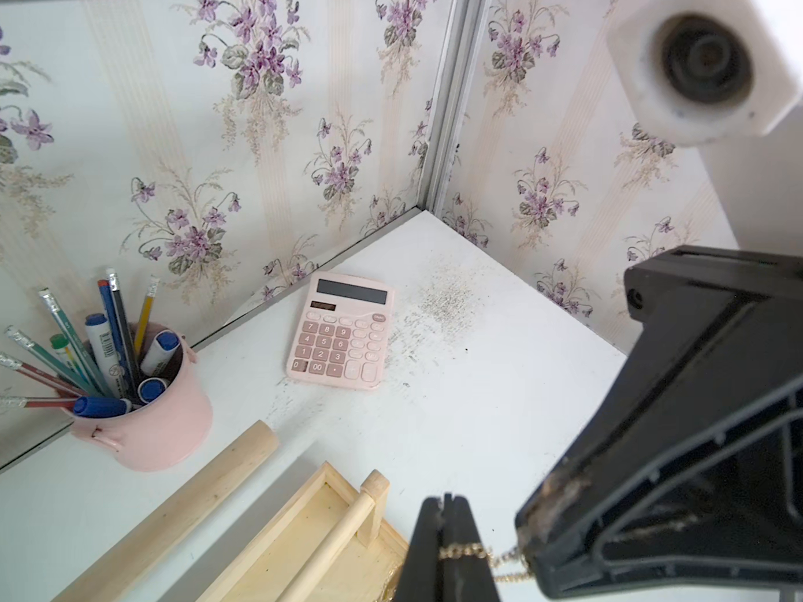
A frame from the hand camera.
In camera coordinates, the calculator has a depth of 51.1 centimetres.
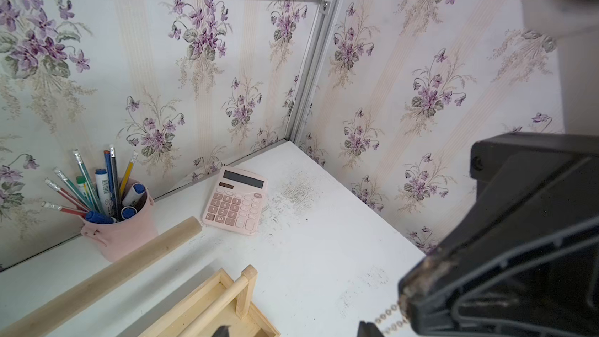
In camera coordinates, the pink pen cup has a depth of 37.5 centimetres.
